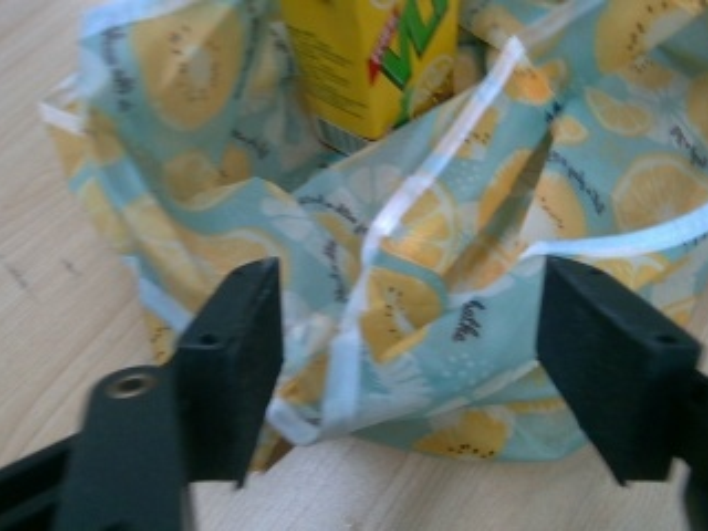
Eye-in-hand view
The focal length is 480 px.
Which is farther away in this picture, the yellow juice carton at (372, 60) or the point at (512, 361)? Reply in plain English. The yellow juice carton at (372, 60) lies farther out.
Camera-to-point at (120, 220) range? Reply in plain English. 17.5 cm from the camera.
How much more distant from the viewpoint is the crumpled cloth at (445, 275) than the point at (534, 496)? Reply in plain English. By about 2.9 cm.
